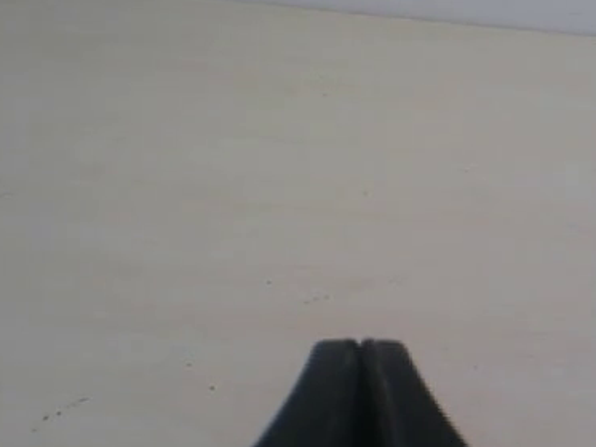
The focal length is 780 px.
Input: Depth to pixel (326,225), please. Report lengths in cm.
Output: 42.5 centimetres
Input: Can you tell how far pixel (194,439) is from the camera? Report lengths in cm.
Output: 31.4 centimetres
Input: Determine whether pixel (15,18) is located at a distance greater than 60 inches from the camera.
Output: no
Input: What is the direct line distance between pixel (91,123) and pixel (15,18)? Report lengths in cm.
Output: 16.9 centimetres
